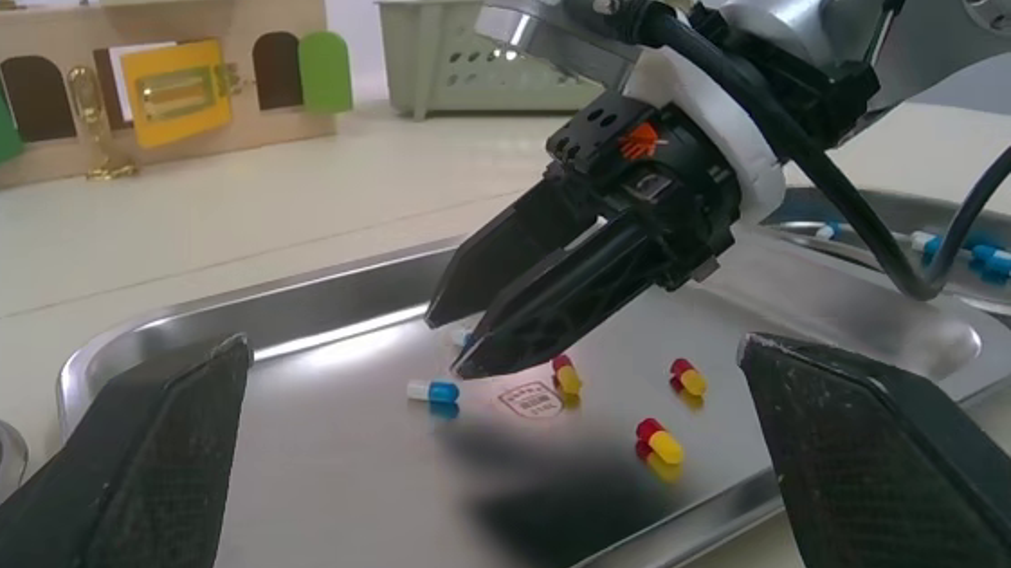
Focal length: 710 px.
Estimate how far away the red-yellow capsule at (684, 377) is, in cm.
25.2
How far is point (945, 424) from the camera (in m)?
0.068
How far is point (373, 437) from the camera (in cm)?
24.8
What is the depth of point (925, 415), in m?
0.069
